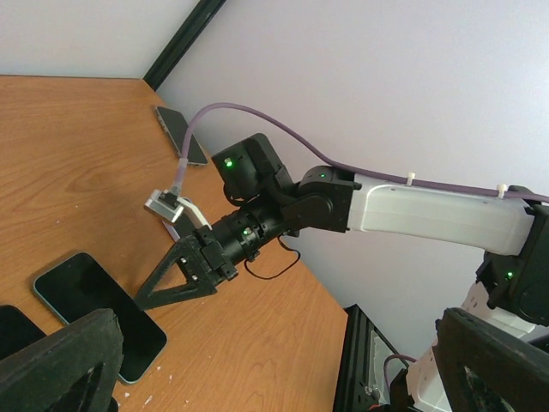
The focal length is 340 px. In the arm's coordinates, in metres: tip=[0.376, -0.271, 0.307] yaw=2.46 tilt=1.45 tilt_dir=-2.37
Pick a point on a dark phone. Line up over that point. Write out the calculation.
Dark phone: at (20, 332)
Spot straight below the gripper: below the image
Error right in the image ≈ -0.044 m
Error up in the image ≈ 0.120 m
Image right, in the arm's axes = (cos(yaw), sin(yaw)) = (cos(2.46), sin(2.46)) = (-0.777, 0.630)
Image up, in the arm's axes = (-sin(yaw), cos(yaw)) = (-0.630, -0.777)
Move = error right × image right + error up × image up = -0.044 × (-0.777, 0.630) + 0.120 × (-0.630, -0.777) = (-0.041, -0.121) m
Target = tip + move = (0.376, -0.271) + (-0.041, -0.121) = (0.335, -0.392) m
Length of the move = √((-0.041)² + (-0.121)²) = 0.128 m
Lined up to begin with (within 0.02 m)? 0.128 ≥ 0.02, so no
